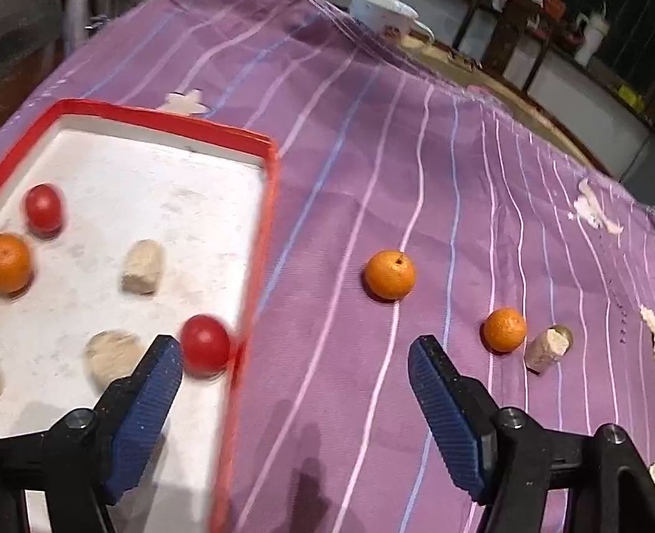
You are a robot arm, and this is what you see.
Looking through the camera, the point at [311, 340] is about two hundred twenty-nine millimetres away.
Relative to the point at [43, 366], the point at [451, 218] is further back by one hundred seventy-nine millimetres.
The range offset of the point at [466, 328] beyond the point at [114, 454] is two hundred twelve millimetres.
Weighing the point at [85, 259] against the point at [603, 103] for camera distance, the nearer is the point at [85, 259].
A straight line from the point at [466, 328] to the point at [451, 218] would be one hundred twelve millimetres long.
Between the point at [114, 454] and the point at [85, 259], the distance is one hundred eighty-six millimetres.
